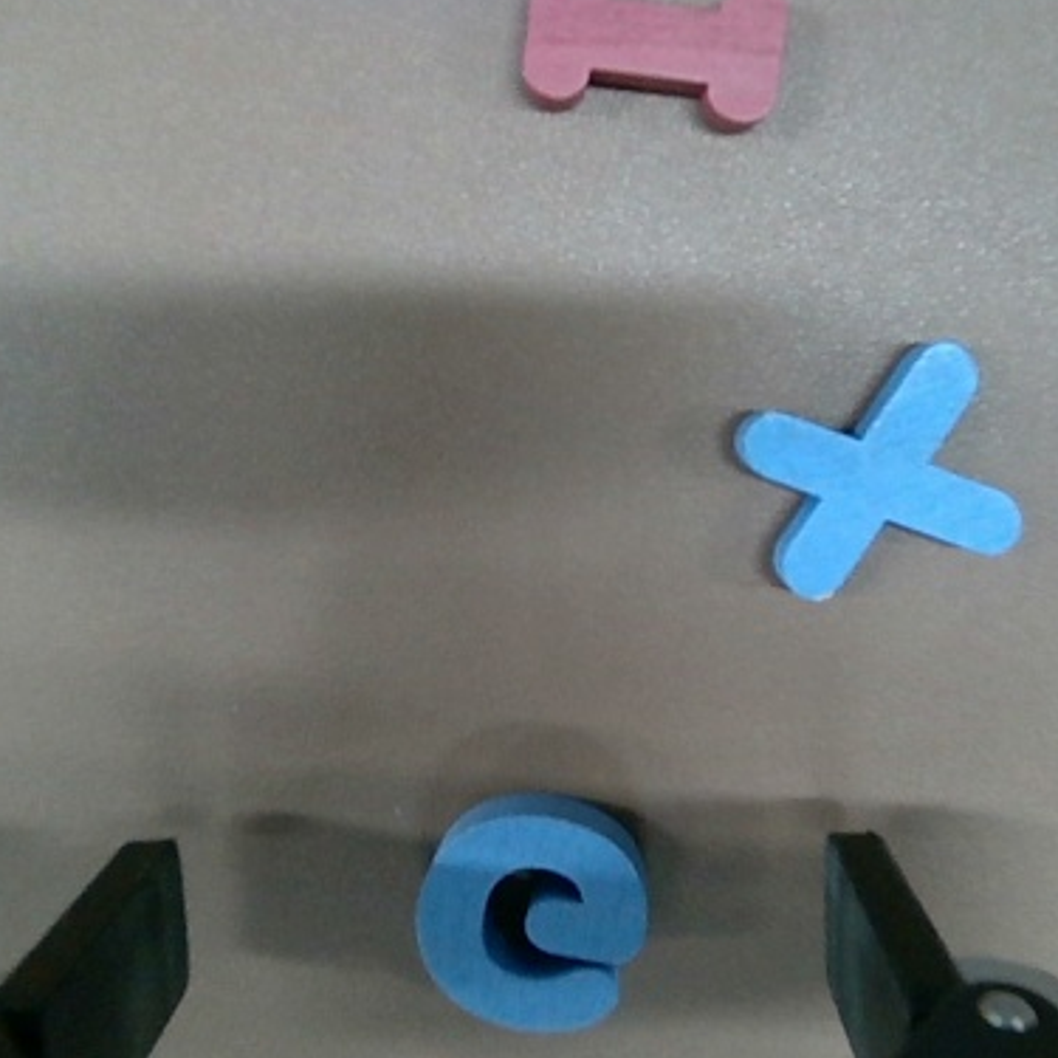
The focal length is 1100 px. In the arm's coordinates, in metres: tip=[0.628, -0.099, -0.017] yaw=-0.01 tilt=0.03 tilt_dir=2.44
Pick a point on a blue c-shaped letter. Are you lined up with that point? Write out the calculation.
Blue c-shaped letter: pixel (537, 909)
Where the gripper would land: (507, 853)
Offset right in the picture ≈ 0.005 m
Offset up in the picture ≈ -0.001 m
Picture right, in the arm's axes = (cos(yaw), sin(yaw)) = (cos(-0.01), sin(-0.01)) = (1.000, -0.010)
Picture up, in the arm's axes = (-sin(yaw), cos(yaw)) = (0.010, 1.000)
Move = offset right × picture right + offset up × picture up = 0.005 × (1.000, -0.010) + (-0.001) × (0.010, 1.000) = (0.005, -0.001) m
Target = tip + move = (0.628, -0.099) + (0.005, -0.001) = (0.633, -0.100) m
Distance to move = √(0.005² + (-0.001)²) = 0.005 m
Lined up (within 0.02 m)? 0.005 < 0.02, so yes
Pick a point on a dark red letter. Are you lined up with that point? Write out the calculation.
Dark red letter: pixel (658, 38)
Where the gripper would land: (507, 853)
Offset right in the picture ≈ 0.022 m
Offset up in the picture ≈ 0.113 m
Picture right, in the arm's axes = (cos(yaw), sin(yaw)) = (cos(-0.01), sin(-0.01)) = (1.000, -0.010)
Picture up, in the arm's axes = (-sin(yaw), cos(yaw)) = (0.010, 1.000)
Move = offset right × picture right + offset up × picture up = 0.022 × (1.000, -0.010) + 0.113 × (0.010, 1.000) = (0.023, 0.113) m
Target = tip + move = (0.628, -0.099) + (0.023, 0.113) = (0.651, 0.014) m
Distance to move = √(0.023² + 0.113²) = 0.115 m
Lined up (within 0.02 m)? 0.115 ≥ 0.02, so no
